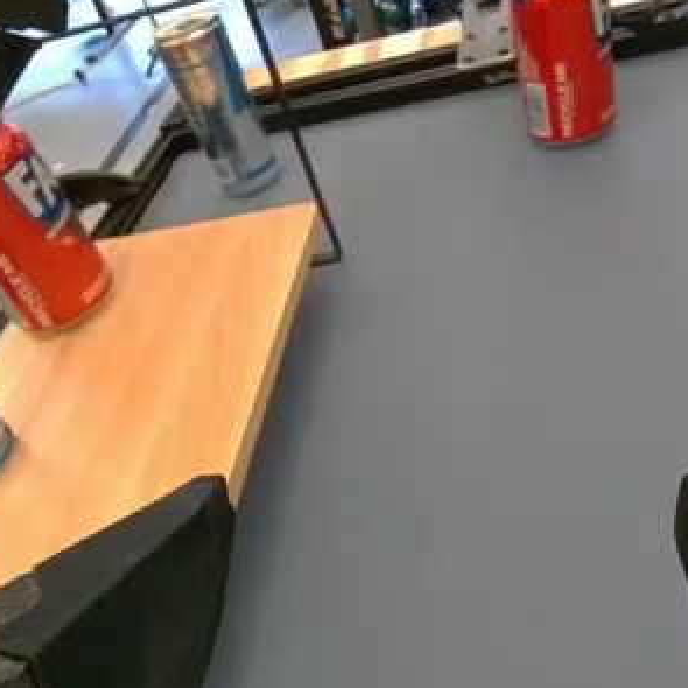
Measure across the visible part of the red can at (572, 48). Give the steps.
Physical size ≈ 6.4 cm
Edge pixels: (517, 51), (610, 46)
Size in pixels = √((610 - 517)² + (51 - 46)²) = 93 px
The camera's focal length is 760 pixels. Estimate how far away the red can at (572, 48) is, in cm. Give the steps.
Depth = focal length × physical size / size in pixels = 760 × 6.4 / 93 = 52.3 cm
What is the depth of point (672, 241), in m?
0.453
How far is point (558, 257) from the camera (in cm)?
47.0
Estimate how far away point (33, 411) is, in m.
0.405
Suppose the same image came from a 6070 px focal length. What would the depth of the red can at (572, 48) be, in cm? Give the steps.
Depth = focal length × physical size / size in pixels = 6070 × 6.4 / 93 = 417.7 cm
